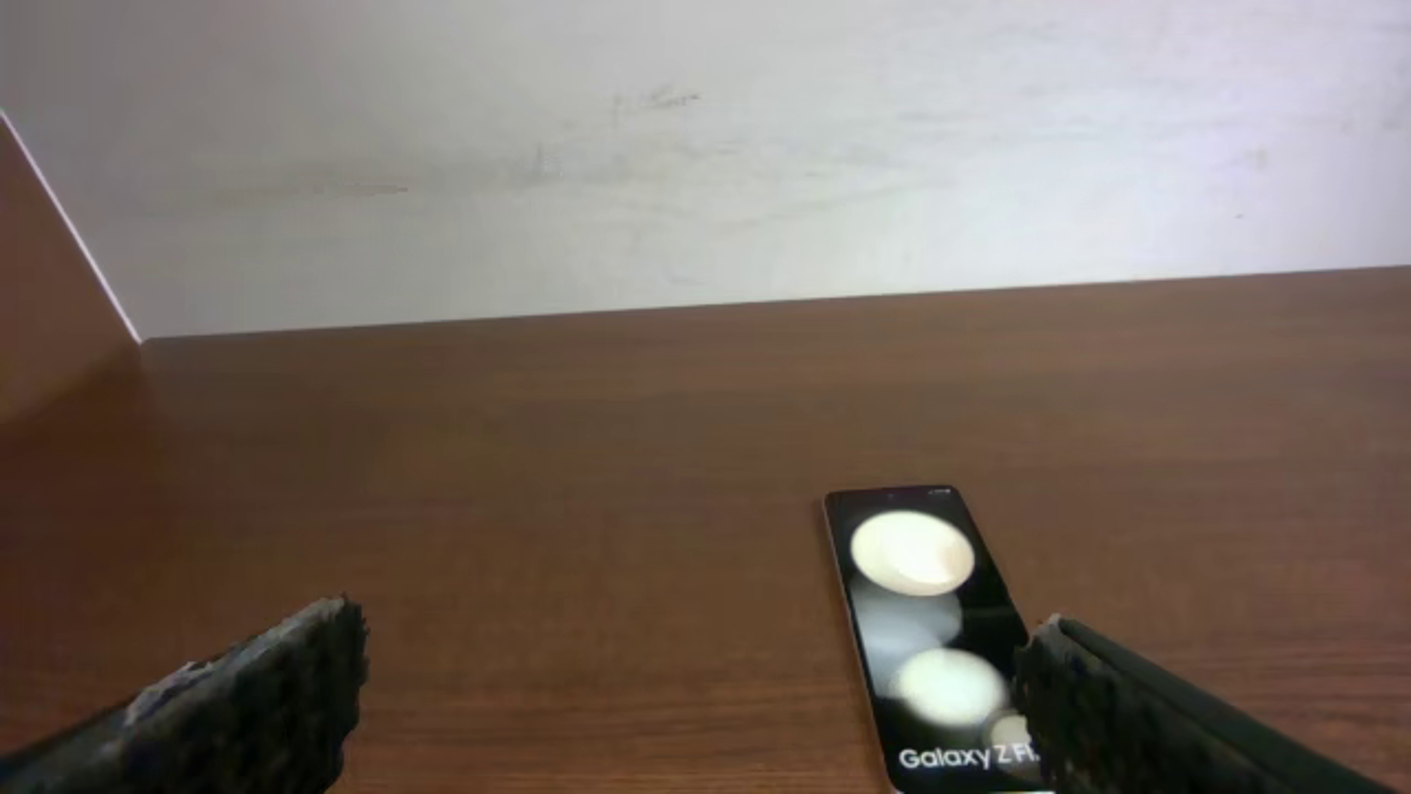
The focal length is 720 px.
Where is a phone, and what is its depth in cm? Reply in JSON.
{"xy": [933, 616], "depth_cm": 30.2}
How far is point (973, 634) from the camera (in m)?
0.29
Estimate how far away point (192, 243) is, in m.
0.61
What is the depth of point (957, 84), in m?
0.53
